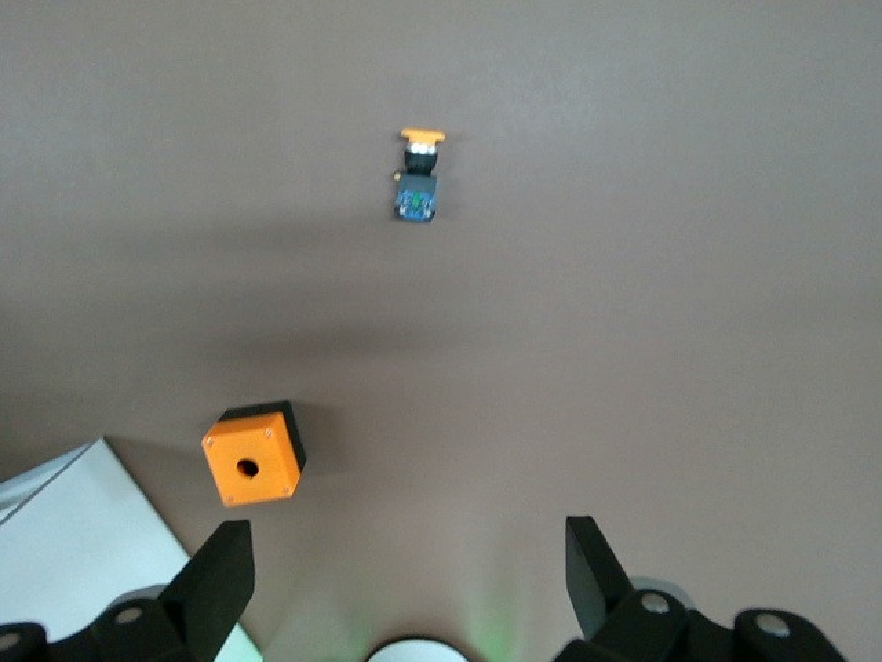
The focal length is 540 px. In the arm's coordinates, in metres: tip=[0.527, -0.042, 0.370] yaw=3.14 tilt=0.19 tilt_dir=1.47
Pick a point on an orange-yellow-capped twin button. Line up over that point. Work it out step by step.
Orange-yellow-capped twin button: pixel (255, 455)
Going straight down, the gripper lands at: (436, 278)
Offset right in the image ≈ -0.176 m
Offset up in the image ≈ -0.160 m
Image right, in the arm's axes = (cos(yaw), sin(yaw)) = (cos(3.14), sin(3.14)) = (-1.000, 0.002)
Image up, in the arm's axes = (-sin(yaw), cos(yaw)) = (-0.002, -1.000)
Move = offset right * image right + offset up * image up = -0.176 * (-1.000, 0.002) + (-0.160) * (-0.002, -1.000) = (0.176, 0.160) m
New position = tip + move = (0.527, -0.042) + (0.176, 0.160) = (0.703, 0.118) m
Distance to move = sqrt(0.176^2 + 0.160^2) = 0.238 m
Lined up before the move (within 0.02 m)? 0.238 >= 0.02, so no
